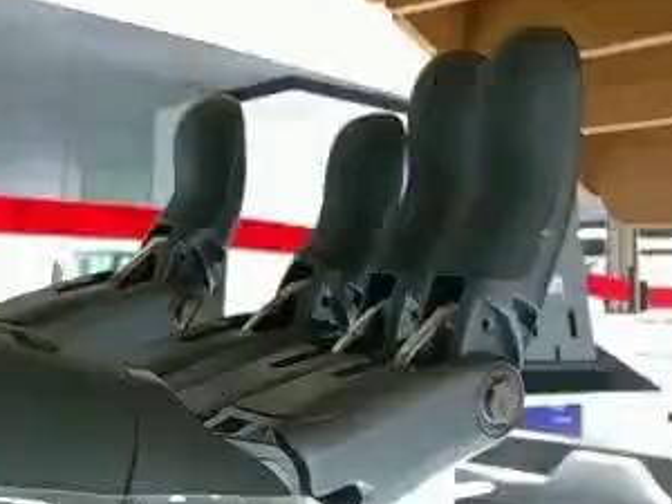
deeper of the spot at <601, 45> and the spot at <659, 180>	spot at <659, 180>
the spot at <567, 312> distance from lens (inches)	63.0
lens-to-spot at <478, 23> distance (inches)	8.7
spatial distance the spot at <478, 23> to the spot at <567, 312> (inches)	56.3
